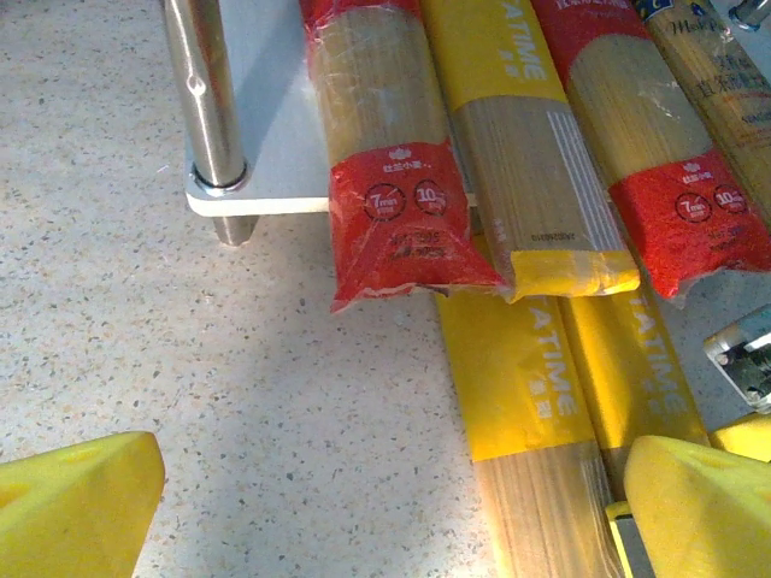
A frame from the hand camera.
**Question:** Coming at the yellow PASTATIME pack seen at (488, 45) from the side nearest the gripper: is that from the right or left in the image?
**Answer:** Left.

**Question:** If the image is covered over from the top downward, is the straight yellow pack seen at (555, 241) hidden before the yellow PASTATIME pack seen at (488, 45)?
**Answer:** No.

